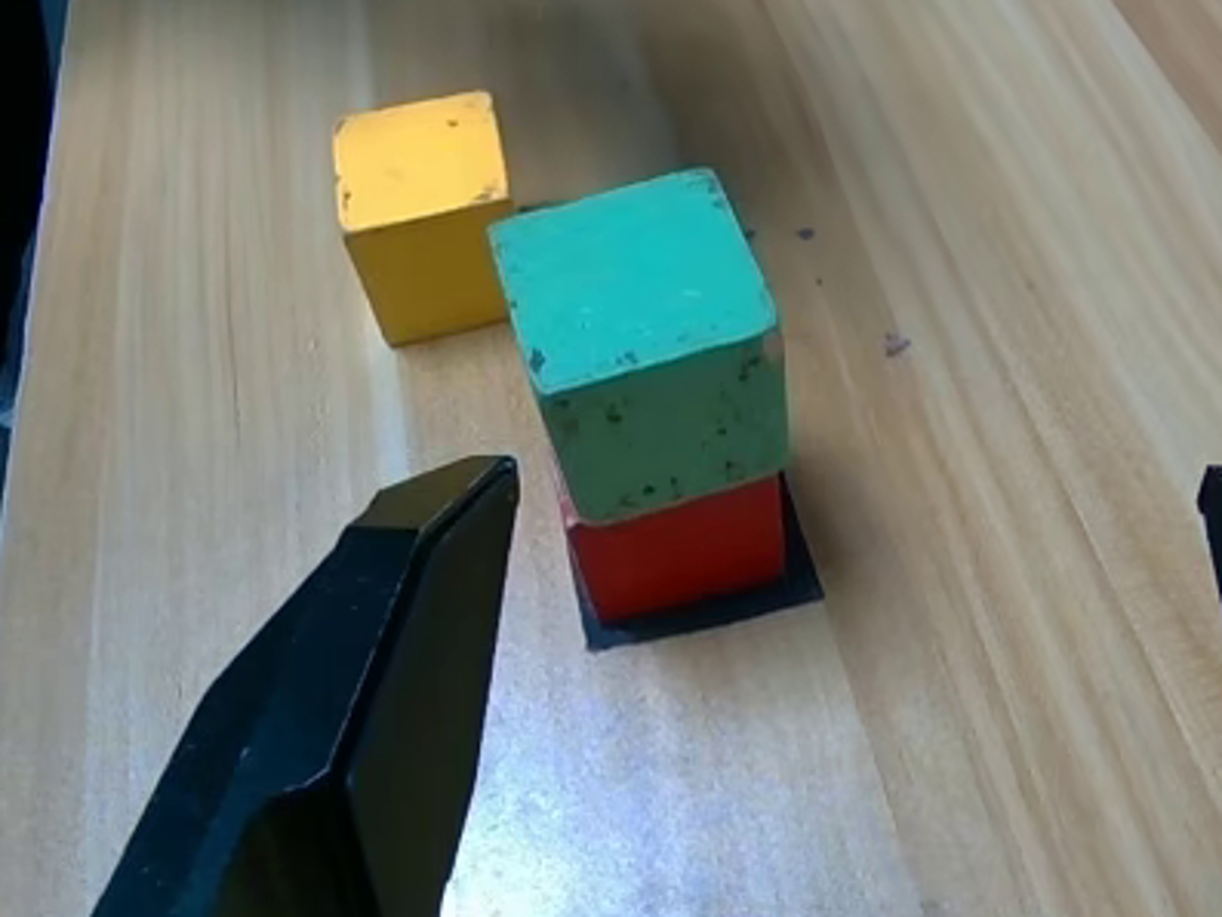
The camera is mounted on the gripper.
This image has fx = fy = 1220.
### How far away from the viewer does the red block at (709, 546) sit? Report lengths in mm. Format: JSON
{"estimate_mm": 235}

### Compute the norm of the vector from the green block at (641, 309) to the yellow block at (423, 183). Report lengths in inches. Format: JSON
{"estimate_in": 4.0}

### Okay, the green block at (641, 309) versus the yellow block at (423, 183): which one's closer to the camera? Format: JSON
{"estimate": "green block"}

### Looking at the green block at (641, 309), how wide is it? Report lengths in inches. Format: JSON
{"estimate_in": 1.6}

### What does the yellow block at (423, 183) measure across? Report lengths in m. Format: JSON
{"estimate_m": 0.036}

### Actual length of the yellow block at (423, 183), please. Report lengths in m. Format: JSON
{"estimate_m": 0.055}

